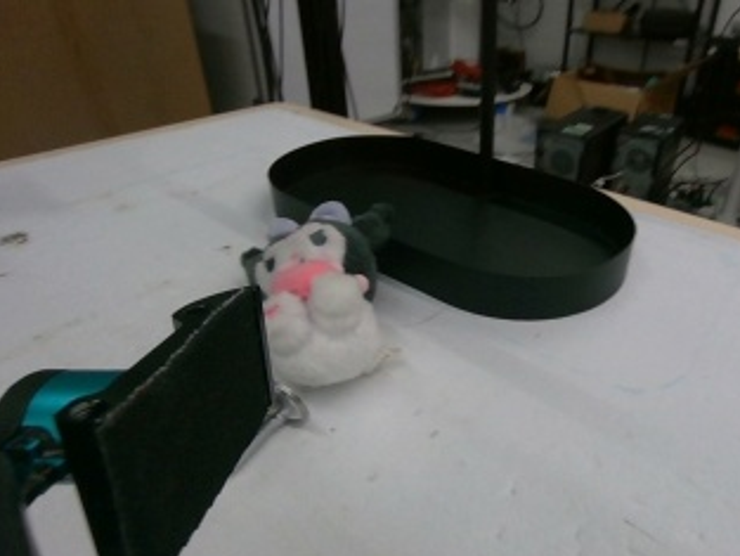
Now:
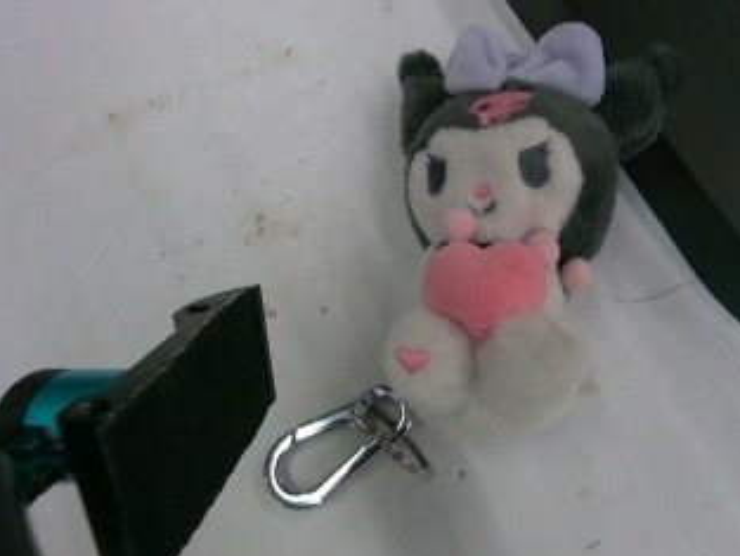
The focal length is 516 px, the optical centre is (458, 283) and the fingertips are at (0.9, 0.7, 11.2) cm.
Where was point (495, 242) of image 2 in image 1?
[305, 267]
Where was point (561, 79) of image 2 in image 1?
[327, 218]
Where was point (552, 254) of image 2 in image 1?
[335, 264]
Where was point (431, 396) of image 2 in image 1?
[287, 329]
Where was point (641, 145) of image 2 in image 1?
[381, 238]
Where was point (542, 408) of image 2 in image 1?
[354, 315]
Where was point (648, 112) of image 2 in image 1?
[378, 225]
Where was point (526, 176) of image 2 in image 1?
[315, 242]
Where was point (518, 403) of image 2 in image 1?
[336, 316]
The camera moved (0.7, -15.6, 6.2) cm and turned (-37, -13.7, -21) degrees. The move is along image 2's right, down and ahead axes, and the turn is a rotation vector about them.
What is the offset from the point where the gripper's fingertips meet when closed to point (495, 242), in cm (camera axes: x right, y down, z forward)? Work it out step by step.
Match in image 1: (305, 267)
Lens distortion: small
Without the rotation = (305, 267) rotated by (37, 13.7, 21) degrees = (502, -166)
Disparity in y = -166 - 242 = -408 px
Pixels from centre = -166 - 283 = -449 px
Depth = (focal length × move down - pixels from centre × move ahead) / disparity = (516 × (-15.6) - (-449) × 6.2) / (-408) = (-8049.6 - (-2783.8)) / (-408) = -5265.8 / (-408) = 12.9 cm
Right of the camera = (x - centre x) × depth / focal length = (495 - 458) × 12.9 / 516 = 0.9 cm
Down from the camera = (y - centre y) × depth / focal length = (242 - 283) × 12.9 / 516 = -1.0 cm
From the fingertips = (right, down, depth) - fingertips = (0.9, -1.0, 12.9) - (0.9, 0.7, 11.2) = (0.0, -1.7, 1.7) cm
Would the fingertips close on that exact spot? no
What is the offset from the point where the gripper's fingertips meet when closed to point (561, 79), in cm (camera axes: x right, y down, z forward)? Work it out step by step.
Match in image 1: (327, 218)
Lens distortion: small
Without the rotation = (327, 218) rotated by (37, 13.7, 21) degrees = (551, -243)
Disparity in y = -243 - 79 = -322 px
Pixels from centre = -243 - 283 = -526 px
Depth = (focal length × move down - pixels from centre × move ahead) / disparity = (516 × (-15.6) - (-526) × 6.2) / (-322) = (-8049.6 - (-3261.2)) / (-322) = -4788.4 / (-322) = 14.9 cm
Right of the camera = (x - centre x) × depth / focal length = (561 - 458) × 14.9 / 516 = 3.0 cm
Down from the camera = (y - centre y) × depth / focal length = (79 - 283) × 14.9 / 516 = -5.9 cm
From the fingertips = (right, down, depth) - fingertips = (3.0, -5.9, 14.9) - (0.9, 0.7, 11.2) = (2.1, -6.6, 3.7) cm
Would the fingertips close on that exact spot? no
